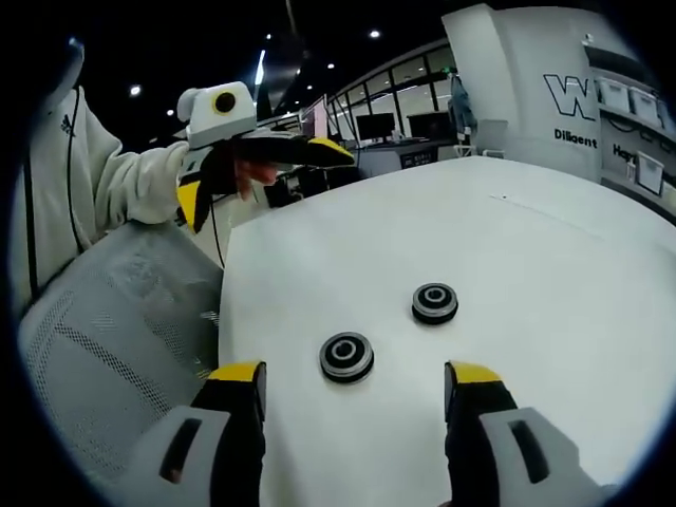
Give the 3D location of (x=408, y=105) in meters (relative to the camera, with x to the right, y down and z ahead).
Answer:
(1.128, -2.891, 3.354)

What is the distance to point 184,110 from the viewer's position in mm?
147

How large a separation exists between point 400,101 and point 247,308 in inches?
180.90

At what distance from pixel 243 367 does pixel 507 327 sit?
20.3 cm

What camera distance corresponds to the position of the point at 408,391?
0.139 m

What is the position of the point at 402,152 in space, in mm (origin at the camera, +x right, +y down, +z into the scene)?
(551, -1070, 2014)

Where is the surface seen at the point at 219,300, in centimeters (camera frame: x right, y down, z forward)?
(-21.3, 6.8, 32.3)

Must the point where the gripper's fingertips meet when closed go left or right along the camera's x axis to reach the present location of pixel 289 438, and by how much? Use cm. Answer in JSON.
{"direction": "left", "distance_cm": 4.6}

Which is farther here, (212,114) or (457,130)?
(457,130)

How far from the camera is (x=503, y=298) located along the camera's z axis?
185 millimetres

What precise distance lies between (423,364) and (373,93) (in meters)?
5.231

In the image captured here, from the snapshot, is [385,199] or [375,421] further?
[385,199]

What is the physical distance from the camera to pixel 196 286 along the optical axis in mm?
289

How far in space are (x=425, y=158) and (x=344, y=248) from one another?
2.199 meters

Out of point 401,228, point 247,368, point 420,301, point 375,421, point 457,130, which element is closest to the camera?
point 247,368

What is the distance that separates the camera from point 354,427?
0.123m

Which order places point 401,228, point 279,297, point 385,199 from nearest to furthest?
point 279,297
point 401,228
point 385,199

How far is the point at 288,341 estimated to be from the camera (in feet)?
0.682

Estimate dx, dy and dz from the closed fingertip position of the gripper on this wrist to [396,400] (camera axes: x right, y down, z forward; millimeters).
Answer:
(31, 39, 9)

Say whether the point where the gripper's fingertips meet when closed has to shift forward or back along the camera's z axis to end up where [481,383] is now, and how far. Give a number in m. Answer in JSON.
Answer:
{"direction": "back", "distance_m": 0.053}

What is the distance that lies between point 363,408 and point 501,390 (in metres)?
0.103

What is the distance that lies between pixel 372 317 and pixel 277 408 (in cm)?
12.3

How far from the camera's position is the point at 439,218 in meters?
0.374

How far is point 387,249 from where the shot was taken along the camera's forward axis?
32.0 cm

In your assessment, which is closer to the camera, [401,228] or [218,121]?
[218,121]

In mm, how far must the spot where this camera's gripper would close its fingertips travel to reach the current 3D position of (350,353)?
35

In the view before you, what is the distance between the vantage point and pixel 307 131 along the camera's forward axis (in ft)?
2.939
